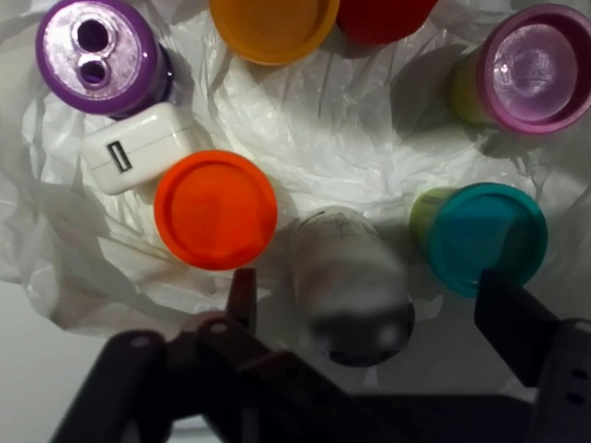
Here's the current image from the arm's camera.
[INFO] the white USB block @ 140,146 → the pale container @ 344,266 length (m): 0.098
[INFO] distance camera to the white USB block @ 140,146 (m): 0.192
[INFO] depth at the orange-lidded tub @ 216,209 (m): 0.194
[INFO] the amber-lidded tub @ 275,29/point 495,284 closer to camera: point 495,284
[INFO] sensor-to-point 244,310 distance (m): 0.128
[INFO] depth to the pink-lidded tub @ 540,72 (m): 0.193
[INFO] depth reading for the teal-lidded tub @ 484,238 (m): 0.203
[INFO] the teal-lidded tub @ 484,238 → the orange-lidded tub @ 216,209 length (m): 0.117
